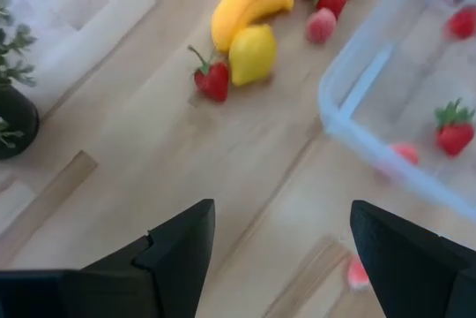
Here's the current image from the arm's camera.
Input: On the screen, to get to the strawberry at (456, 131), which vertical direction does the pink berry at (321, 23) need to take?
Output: down
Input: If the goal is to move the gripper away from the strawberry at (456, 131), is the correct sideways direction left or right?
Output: left
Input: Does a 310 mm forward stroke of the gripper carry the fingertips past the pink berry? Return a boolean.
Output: true
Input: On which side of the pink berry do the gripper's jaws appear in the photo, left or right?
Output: left
